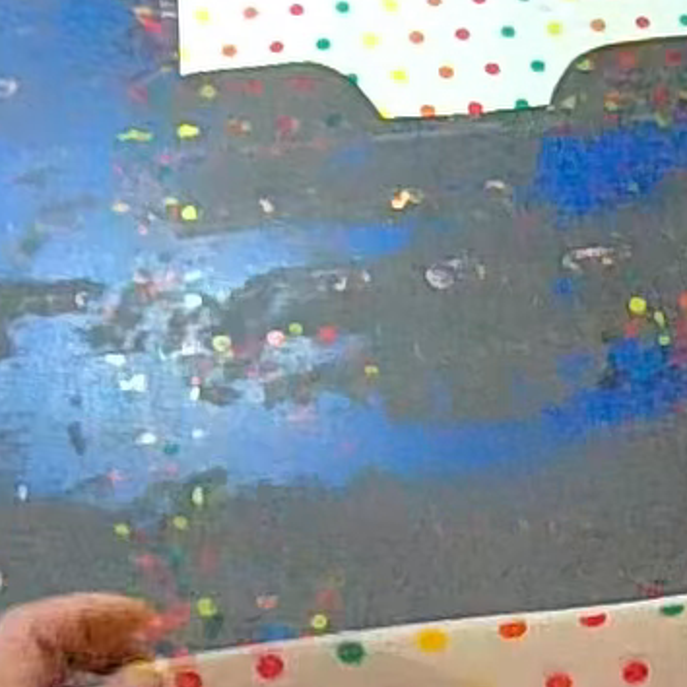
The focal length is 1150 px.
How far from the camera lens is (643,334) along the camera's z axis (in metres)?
0.610

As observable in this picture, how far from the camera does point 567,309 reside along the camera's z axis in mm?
616

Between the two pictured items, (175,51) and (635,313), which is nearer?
(635,313)

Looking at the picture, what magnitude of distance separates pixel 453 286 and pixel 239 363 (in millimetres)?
123

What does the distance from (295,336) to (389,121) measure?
15.4cm

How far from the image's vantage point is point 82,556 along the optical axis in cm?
56.4

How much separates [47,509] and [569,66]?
1.307ft

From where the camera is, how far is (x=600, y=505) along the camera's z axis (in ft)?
1.876

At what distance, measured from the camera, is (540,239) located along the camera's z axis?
0.638m

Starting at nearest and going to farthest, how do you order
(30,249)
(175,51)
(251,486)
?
(251,486), (30,249), (175,51)

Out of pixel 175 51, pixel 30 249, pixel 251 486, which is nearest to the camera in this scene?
pixel 251 486

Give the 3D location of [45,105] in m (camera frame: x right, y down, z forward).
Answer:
(-0.171, -0.136, 0.703)

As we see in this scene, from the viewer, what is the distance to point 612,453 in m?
0.584

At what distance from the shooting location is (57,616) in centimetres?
38.5

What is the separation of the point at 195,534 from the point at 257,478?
41mm

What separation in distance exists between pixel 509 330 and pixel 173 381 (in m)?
0.179

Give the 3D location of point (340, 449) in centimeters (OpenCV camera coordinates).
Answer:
(-0.1, 5.5, 58.7)

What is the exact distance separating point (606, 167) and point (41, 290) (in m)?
0.321

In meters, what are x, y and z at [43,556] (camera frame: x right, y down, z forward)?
(-0.143, 0.104, 0.565)

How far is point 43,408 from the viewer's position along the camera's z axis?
60.3 centimetres

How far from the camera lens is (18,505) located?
580 mm

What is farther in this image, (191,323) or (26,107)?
(26,107)
